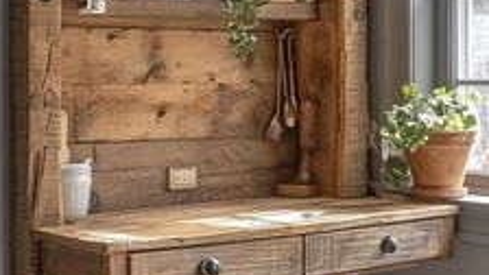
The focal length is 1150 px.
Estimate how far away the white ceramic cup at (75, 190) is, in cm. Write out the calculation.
Edges: (76, 162), (76, 221)
True span ≈ 15.4 cm
Span in the image = 221 − 162 = 59 px
Distance from the camera = focal length × true span / span in the image = 1150 × 15.4 / 59 = 300.2 cm
